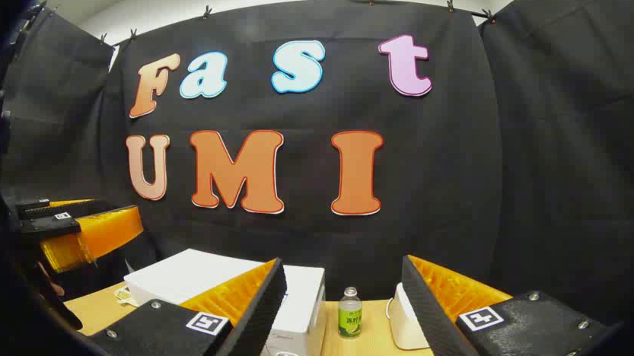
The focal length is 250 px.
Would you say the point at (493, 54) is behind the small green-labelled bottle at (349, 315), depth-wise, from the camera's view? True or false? true
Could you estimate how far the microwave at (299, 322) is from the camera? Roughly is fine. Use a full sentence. Relative to the camera, the microwave at (299, 322) sits at a depth of 361 millimetres.
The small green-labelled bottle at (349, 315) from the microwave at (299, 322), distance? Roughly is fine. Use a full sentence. The distance from the small green-labelled bottle at (349, 315) to the microwave at (299, 322) is 212 millimetres.
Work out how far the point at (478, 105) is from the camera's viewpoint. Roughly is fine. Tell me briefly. The depth of the point at (478, 105) is 754 millimetres.
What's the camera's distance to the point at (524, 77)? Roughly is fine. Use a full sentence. The point at (524, 77) appears at a camera distance of 607 millimetres.
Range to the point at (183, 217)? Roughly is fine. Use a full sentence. The range from the camera to the point at (183, 217) is 801 millimetres.
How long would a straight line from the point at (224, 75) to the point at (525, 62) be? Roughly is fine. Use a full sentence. The Euclidean distance from the point at (224, 75) to the point at (525, 62) measures 1201 millimetres.
